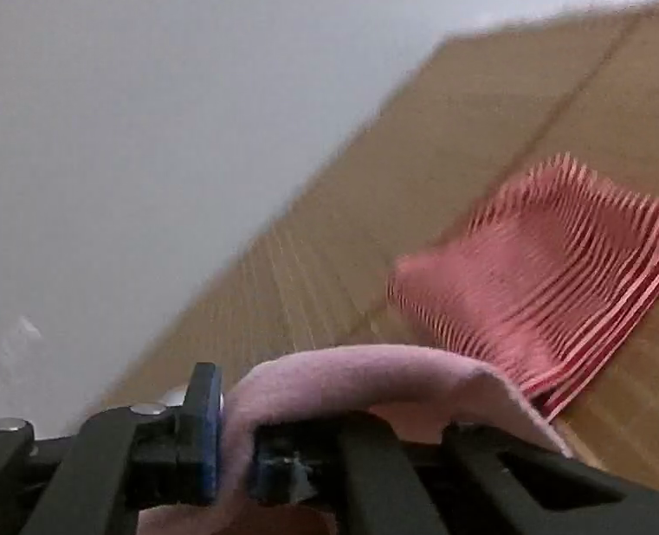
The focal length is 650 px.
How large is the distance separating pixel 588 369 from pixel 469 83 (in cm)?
86.6

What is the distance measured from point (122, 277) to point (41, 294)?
24.9 centimetres

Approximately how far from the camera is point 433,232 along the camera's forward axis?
2.869 ft

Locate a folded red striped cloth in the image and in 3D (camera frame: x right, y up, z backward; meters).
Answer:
(551, 275), at (0.189, -0.008, -0.529)

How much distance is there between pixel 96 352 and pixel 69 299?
18.0cm

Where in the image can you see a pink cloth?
(377, 379)

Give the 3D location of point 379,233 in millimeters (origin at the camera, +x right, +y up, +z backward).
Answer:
(80, 54, -1031)

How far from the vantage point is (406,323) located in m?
0.764

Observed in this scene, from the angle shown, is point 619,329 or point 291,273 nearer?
point 619,329

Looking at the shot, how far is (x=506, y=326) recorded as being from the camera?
51.3 cm

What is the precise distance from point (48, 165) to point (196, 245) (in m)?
0.464

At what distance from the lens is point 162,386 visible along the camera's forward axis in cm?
134.1

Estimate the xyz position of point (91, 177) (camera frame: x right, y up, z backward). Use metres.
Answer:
(-0.638, 0.243, -1.654)

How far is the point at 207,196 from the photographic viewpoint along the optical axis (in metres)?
1.717

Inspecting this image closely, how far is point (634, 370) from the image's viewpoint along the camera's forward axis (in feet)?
1.435

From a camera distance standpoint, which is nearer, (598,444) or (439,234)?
(598,444)

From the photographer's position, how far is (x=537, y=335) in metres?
0.490

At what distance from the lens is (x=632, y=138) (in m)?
0.636

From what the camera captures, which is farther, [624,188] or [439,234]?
[439,234]
